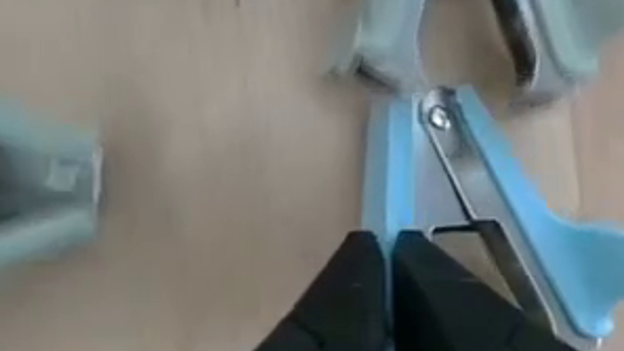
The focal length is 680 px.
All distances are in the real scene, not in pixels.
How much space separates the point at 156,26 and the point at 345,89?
38mm

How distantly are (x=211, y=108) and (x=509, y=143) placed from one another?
0.061m

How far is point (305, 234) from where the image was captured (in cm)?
13.2

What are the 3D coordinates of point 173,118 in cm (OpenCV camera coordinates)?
(-2.6, -1.1, 12.7)

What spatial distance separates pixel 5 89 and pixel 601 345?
0.130 meters

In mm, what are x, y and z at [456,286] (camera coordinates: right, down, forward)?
(18, 14, 84)

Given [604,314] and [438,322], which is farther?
[604,314]

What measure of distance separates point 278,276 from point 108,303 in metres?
0.032

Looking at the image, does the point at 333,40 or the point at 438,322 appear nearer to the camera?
the point at 438,322

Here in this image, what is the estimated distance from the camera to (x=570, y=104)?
0.468ft

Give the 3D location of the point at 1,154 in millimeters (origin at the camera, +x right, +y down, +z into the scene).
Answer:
(-50, -3, 111)

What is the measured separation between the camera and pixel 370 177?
0.419 ft

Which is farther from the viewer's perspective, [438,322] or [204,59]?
[204,59]

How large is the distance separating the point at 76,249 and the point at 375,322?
7.0 cm

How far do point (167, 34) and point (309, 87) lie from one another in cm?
2.9

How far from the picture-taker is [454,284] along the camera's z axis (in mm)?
85

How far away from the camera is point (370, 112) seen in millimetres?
133

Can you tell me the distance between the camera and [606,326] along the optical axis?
0.129 metres

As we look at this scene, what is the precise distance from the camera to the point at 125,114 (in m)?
0.125

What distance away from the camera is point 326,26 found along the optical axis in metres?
0.132

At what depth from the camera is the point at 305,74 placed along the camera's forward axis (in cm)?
13.2
